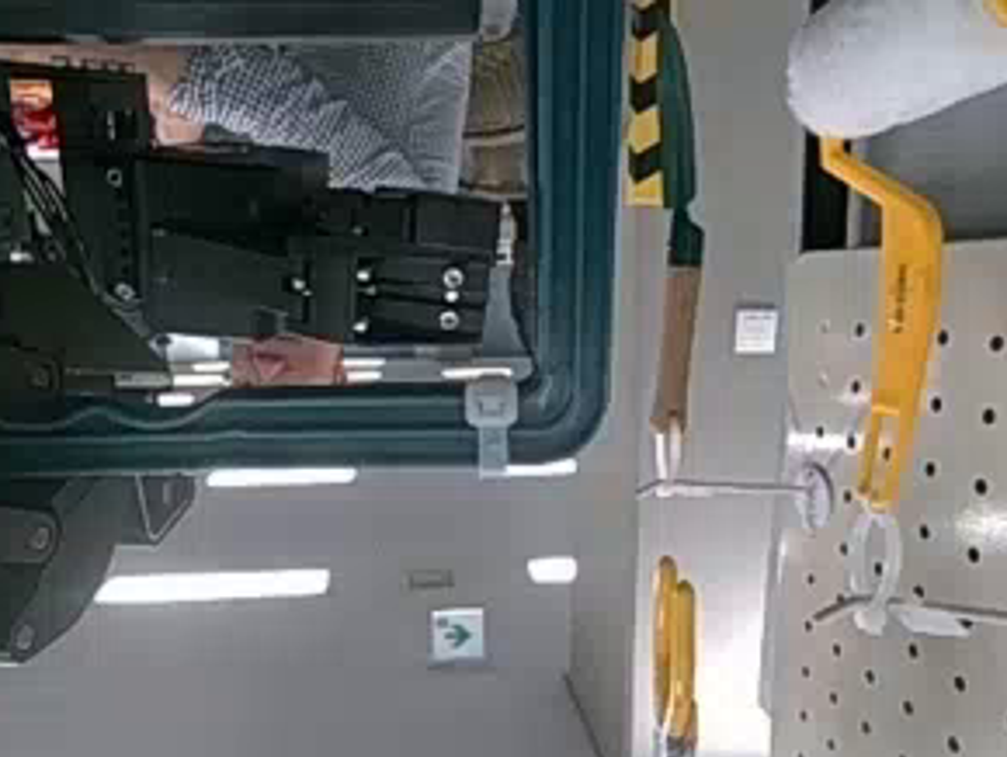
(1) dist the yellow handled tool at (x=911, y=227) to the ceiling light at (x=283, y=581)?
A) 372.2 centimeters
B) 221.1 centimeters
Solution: A
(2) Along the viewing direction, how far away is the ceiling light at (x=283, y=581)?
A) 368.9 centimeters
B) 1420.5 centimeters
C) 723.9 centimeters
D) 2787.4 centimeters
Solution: A
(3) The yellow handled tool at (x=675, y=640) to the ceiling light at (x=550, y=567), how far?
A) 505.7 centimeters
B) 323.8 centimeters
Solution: B
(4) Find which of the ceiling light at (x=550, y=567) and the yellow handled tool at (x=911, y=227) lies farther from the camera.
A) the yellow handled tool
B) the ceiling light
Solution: B
